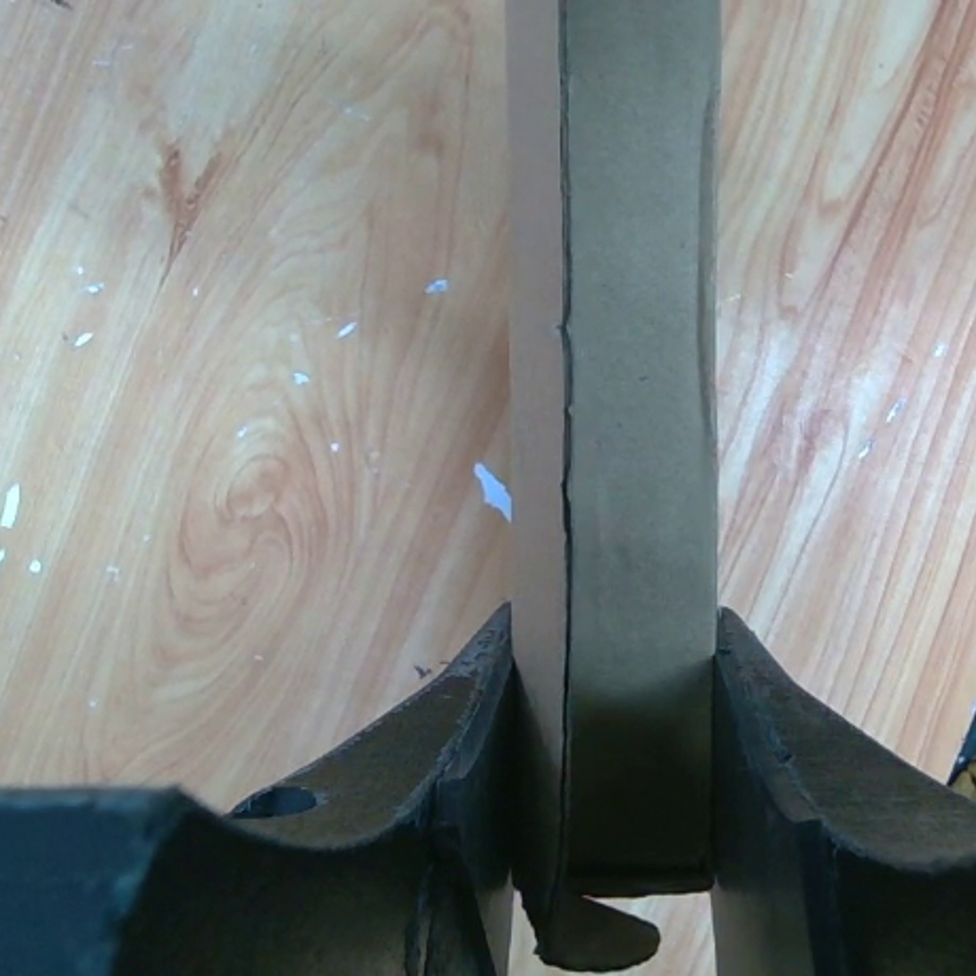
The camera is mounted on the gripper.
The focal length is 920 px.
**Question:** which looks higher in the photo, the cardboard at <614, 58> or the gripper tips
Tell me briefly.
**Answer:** The cardboard at <614, 58> is higher in the photo.

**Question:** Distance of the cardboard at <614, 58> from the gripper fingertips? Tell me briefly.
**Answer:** Distance from the claw tips to the cardboard at <614, 58> is estimated at 8.3 centimeters.

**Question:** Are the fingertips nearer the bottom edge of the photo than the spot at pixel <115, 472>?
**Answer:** Yes.

